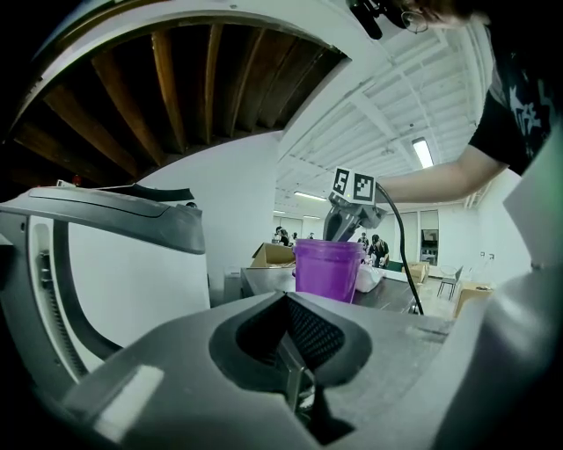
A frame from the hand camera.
Input: What is the distance between the camera and the tub at column 327, row 271? Tell me briefly.
Output: Close to 23cm.
Input: How much larger is the depth of the spot at pixel column 342, row 134 than that of the spot at pixel column 161, row 198? Tell me briefly.
Output: Around 137cm, I think.
Input: please estimate depth for the spot at pixel column 320, row 280
Tell me briefly.
Output: Roughly 24cm.
Input: how far between the tub at column 327, row 271 and the spot at pixel column 161, row 198
Tell me briefly.
Output: Around 49cm, point to point.
Input: I'd like the distance from the camera to the spot at pixel column 361, row 114. Answer in a sentence.
Output: I'd estimate 126cm.
